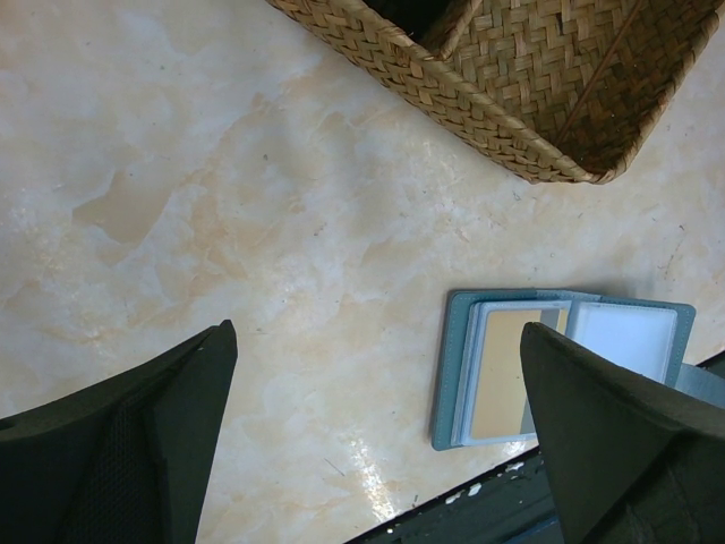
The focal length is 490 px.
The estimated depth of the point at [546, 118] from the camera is 26.4 centimeters.
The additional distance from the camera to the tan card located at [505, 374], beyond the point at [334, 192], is 4.6 centimeters.
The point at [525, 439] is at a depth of 31.4 centimeters.
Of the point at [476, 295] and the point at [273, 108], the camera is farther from the point at [476, 295].
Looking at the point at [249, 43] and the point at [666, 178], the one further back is the point at [666, 178].
